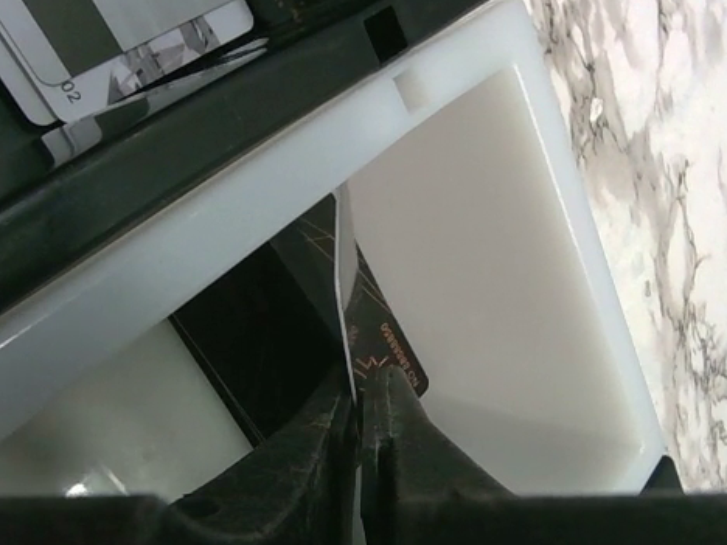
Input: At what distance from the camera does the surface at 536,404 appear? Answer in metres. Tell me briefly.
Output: The surface at 536,404 lies at roughly 0.177 m from the camera.
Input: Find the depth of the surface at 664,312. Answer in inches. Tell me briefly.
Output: The surface at 664,312 has a depth from the camera of 12.7 in.
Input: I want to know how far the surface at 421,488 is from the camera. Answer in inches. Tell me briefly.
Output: The depth of the surface at 421,488 is 3.1 in.
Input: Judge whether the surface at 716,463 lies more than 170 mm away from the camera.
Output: Yep
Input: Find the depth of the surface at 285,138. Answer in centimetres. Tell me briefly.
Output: From the viewpoint of this photo, the surface at 285,138 is 9.6 cm away.
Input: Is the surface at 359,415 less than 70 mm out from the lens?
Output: Nope
